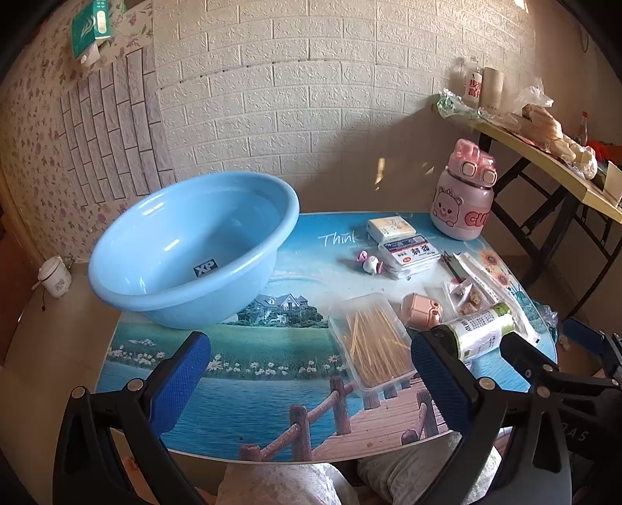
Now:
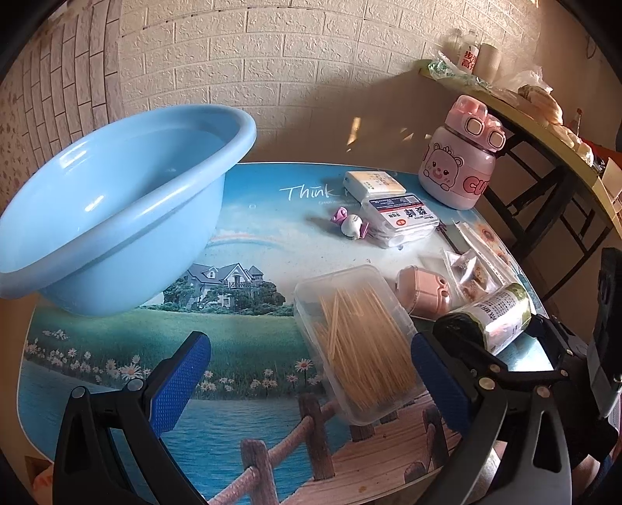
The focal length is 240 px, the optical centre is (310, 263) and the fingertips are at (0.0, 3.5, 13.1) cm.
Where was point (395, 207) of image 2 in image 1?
[404, 247]
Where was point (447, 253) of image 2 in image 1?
[446, 283]
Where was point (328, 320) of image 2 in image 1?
[351, 330]
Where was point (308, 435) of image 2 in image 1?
[334, 403]
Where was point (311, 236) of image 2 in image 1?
[342, 273]
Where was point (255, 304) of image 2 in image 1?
[303, 320]
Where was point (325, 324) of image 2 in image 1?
[349, 333]
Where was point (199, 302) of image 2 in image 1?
[264, 319]
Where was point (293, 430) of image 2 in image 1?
[325, 399]
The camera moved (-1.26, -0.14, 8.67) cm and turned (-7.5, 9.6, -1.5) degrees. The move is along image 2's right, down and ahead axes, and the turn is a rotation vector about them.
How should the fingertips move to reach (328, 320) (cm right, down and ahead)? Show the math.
In image 1: (351, 330)
Lens distortion: too large to triangulate
Depth by eye ≈ 16.8 cm
Right of the camera = (x - centre x) · depth / focal length = (328 - 310) · 16.8 / 240 = 1.3 cm
Down from the camera = (y - centre y) · depth / focal length = (320 - 263) · 16.8 / 240 = 4.0 cm
Offset = (right, down, depth) - fingertips = (1.3, 4.0, 16.8) - (0.0, 3.5, 13.1) = (1.3, 0.5, 3.7) cm
If I closed now, would that point be between the fingertips? no
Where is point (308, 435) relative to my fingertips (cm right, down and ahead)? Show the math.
In image 1: (334, 403)
Lens distortion: too large to triangulate
Depth by eye ≈ 11.1 cm
Right of the camera ≈ -0.2 cm
Down from the camera ≈ 9.8 cm
Offset = (right, down, depth) - fingertips = (-0.2, 9.8, 11.1) - (0.0, 3.5, 13.1) = (-0.2, 6.3, -2.0) cm
If I closed now, would that point be between the fingertips? no
